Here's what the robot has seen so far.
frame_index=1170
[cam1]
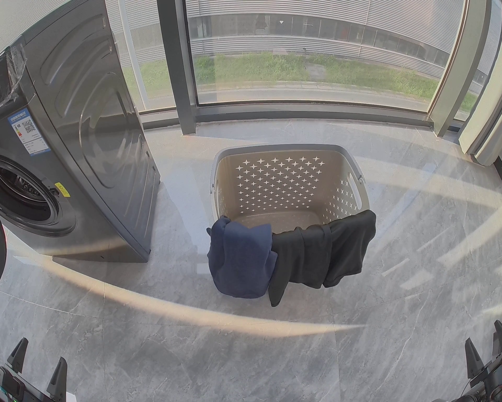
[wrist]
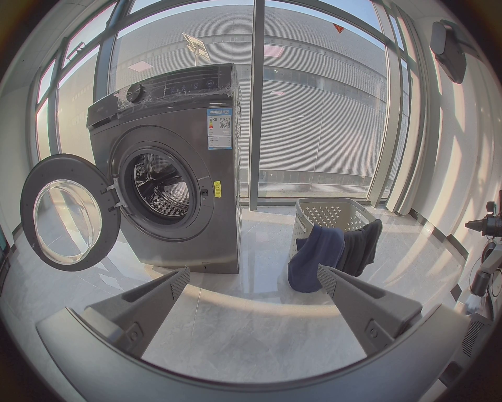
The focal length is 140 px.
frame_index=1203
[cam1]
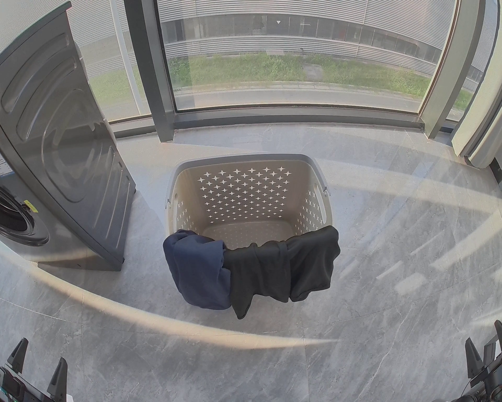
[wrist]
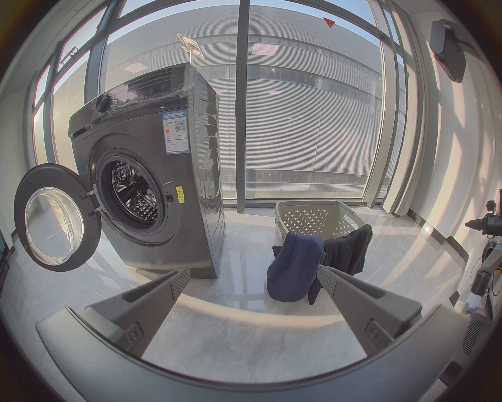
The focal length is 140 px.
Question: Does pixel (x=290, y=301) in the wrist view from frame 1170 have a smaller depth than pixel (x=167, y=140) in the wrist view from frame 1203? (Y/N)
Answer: N

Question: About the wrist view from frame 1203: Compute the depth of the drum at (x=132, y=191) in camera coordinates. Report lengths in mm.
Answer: ~575 mm

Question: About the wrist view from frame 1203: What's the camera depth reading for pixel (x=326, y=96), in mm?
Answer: ~880 mm

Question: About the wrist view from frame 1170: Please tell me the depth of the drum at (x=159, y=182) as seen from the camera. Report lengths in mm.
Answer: ~588 mm

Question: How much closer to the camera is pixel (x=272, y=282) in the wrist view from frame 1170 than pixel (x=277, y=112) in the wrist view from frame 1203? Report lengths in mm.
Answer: 338 mm

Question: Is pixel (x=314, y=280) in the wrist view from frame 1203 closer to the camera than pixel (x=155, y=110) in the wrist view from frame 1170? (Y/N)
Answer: N

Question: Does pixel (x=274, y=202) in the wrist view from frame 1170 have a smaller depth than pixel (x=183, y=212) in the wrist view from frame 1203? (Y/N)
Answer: N

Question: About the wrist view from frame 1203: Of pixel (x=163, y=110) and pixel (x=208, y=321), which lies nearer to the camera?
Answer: pixel (x=163, y=110)

